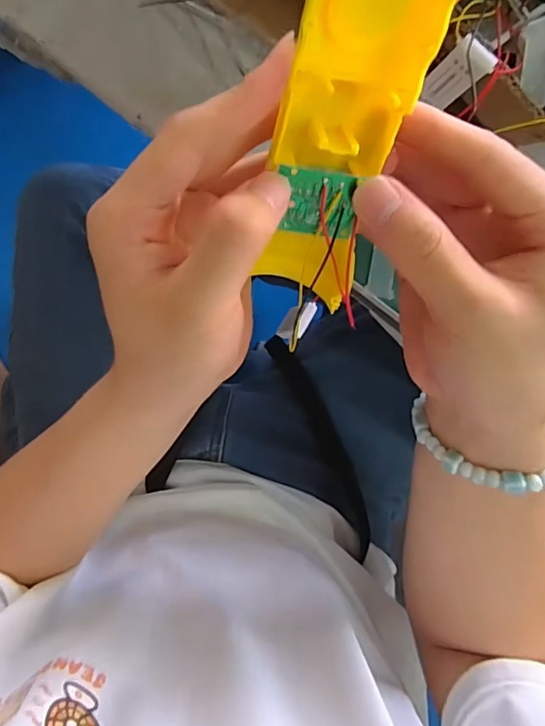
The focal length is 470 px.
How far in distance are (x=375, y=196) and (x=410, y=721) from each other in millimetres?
275

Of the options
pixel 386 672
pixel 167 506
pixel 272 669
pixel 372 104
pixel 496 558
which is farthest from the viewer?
pixel 167 506

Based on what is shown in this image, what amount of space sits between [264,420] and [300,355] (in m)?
0.102

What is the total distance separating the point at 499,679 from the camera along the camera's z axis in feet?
0.979

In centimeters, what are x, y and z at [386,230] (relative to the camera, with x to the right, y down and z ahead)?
(3.8, -4.7, 16.2)

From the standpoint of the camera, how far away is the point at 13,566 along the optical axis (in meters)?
0.278

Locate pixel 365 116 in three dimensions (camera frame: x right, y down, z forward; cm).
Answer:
(3.2, -8.9, 16.2)

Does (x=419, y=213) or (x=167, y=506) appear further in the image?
(x=167, y=506)

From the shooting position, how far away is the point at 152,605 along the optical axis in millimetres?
301

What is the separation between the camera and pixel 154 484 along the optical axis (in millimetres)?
412

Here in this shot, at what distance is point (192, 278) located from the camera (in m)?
0.145

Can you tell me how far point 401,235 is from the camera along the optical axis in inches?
6.32

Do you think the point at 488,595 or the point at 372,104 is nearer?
the point at 372,104

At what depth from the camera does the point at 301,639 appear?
0.945ft

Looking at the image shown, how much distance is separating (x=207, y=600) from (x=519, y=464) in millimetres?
201

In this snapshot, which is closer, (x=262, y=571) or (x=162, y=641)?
(x=162, y=641)

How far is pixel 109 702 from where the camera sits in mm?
234

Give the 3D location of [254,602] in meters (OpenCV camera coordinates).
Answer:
(-0.015, 0.145, 0.316)

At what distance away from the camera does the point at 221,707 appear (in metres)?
0.242

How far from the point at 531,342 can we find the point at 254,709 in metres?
0.207

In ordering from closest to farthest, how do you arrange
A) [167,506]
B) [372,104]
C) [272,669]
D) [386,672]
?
1. [372,104]
2. [272,669]
3. [386,672]
4. [167,506]

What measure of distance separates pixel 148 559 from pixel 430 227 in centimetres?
29.4

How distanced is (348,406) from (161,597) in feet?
0.875
